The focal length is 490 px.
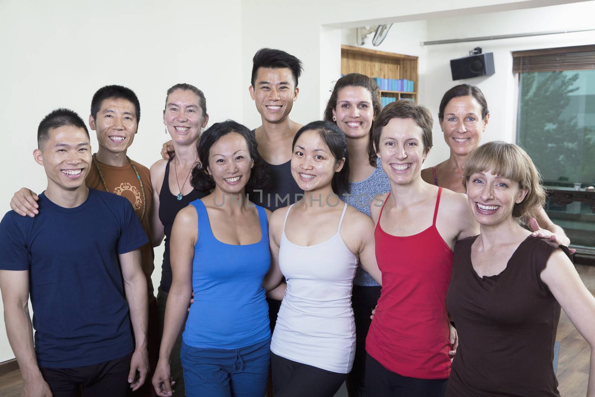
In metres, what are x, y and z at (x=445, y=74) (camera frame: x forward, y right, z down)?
(7.89, 2.36, -1.97)

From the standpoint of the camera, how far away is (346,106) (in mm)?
2410

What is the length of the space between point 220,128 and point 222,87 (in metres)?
3.37

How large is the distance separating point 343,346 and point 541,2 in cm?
378

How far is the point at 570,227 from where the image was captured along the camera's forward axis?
713 cm

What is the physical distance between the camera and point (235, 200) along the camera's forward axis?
7.00ft

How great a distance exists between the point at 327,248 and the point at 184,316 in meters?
0.71

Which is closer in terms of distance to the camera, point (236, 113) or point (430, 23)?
point (236, 113)

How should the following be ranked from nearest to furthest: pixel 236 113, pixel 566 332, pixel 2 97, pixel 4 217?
pixel 4 217 < pixel 2 97 < pixel 566 332 < pixel 236 113

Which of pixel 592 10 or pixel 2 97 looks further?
pixel 592 10

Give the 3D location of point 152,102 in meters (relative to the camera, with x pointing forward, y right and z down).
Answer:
(4.56, -1.34, -0.89)

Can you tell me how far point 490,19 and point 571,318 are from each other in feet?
22.4

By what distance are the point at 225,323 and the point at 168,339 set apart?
0.30m

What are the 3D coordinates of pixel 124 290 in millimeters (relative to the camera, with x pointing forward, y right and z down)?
(2137, -752, 400)

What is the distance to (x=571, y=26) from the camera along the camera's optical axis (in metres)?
6.60

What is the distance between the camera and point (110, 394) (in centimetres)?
199

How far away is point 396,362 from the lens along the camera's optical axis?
1.76 meters

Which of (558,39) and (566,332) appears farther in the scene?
(558,39)

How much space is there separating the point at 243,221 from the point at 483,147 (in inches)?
39.4

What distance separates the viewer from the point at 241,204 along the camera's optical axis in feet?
7.07

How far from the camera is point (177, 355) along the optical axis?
2.56 m

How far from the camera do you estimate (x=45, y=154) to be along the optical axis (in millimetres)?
1930

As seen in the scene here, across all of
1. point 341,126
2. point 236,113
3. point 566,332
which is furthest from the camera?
point 236,113
